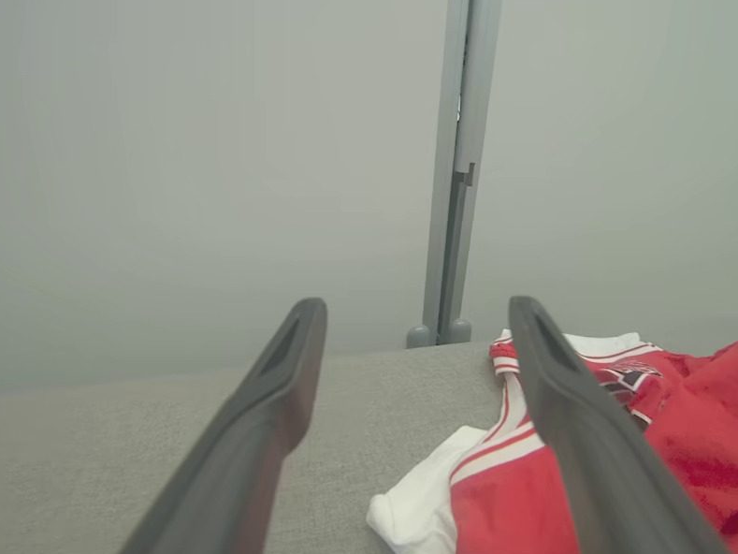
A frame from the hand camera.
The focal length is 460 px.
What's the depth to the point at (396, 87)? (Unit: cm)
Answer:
57.7
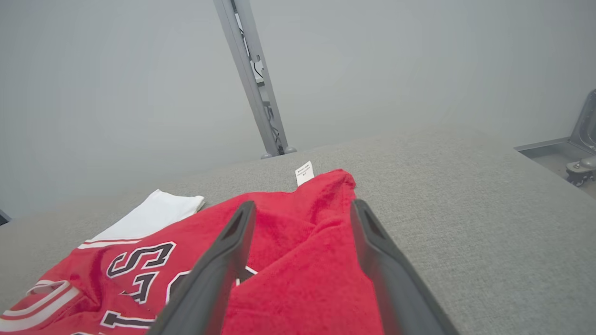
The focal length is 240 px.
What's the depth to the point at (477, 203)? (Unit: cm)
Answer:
22.6
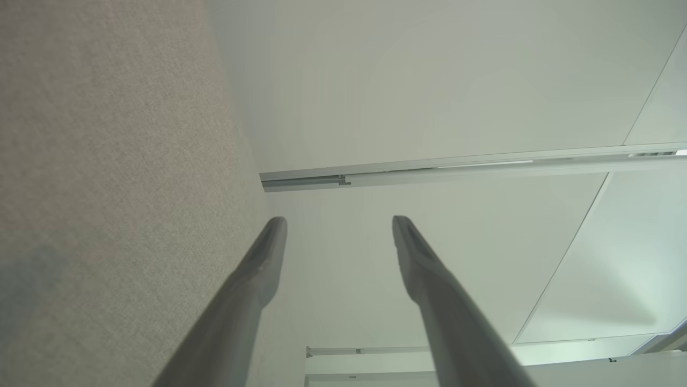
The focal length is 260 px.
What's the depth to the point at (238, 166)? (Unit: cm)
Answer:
32.1
